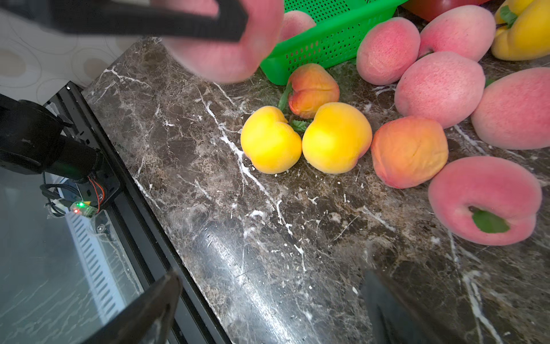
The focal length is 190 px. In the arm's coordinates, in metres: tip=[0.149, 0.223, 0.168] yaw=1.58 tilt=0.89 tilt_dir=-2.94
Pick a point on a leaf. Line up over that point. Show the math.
Leaf: pixel (491, 224)
Spot straight below the gripper: (303, 267)
Gap right in the image ≈ 0.159 m
Gap up in the image ≈ 0.035 m
Image right, in the arm's axes = (cos(yaw), sin(yaw)) = (cos(1.58), sin(1.58)) = (-0.009, 1.000)
Image up, in the arm's axes = (-sin(yaw), cos(yaw)) = (-1.000, -0.009)
Move = gap right × image right + gap up × image up = 0.159 × (-0.009, 1.000) + 0.035 × (-1.000, -0.009) = (-0.036, 0.159) m
Goal = tip + move = (0.149, 0.223) + (-0.036, 0.159) = (0.113, 0.382) m
Distance to move = √((-0.036)² + 0.159²) = 0.163 m
Lined up before moving (within 0.02 m)? 0.163 ≥ 0.02, so no
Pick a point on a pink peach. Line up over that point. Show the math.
Pink peach: pixel (487, 183)
Spot straight below the gripper: (303, 267)
Gap right in the image ≈ 0.168 m
Gap up in the image ≈ 0.066 m
Image right, in the arm's axes = (cos(yaw), sin(yaw)) = (cos(1.58), sin(1.58)) = (-0.009, 1.000)
Image up, in the arm's axes = (-sin(yaw), cos(yaw)) = (-1.000, -0.009)
Move = gap right × image right + gap up × image up = 0.168 × (-0.009, 1.000) + 0.066 × (-1.000, -0.009) = (-0.068, 0.167) m
Goal = tip + move = (0.149, 0.223) + (-0.068, 0.167) = (0.081, 0.390) m
Distance to move = √((-0.068)² + 0.167²) = 0.180 m
Lined up before moving (within 0.02 m)? 0.180 ≥ 0.02, so no
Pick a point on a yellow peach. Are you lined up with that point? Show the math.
Yellow peach: pixel (409, 152)
Spot straight below the gripper: (303, 267)
Gap right in the image ≈ 0.118 m
Gap up in the image ≈ 0.102 m
Image right, in the arm's axes = (cos(yaw), sin(yaw)) = (cos(1.58), sin(1.58)) = (-0.009, 1.000)
Image up, in the arm's axes = (-sin(yaw), cos(yaw)) = (-1.000, -0.009)
Move = gap right × image right + gap up × image up = 0.118 × (-0.009, 1.000) + 0.102 × (-1.000, -0.009) = (-0.103, 0.117) m
Goal = tip + move = (0.149, 0.223) + (-0.103, 0.117) = (0.046, 0.340) m
Distance to move = √((-0.103)² + 0.117²) = 0.156 m
Lined up (within 0.02 m)? 0.156 ≥ 0.02, so no
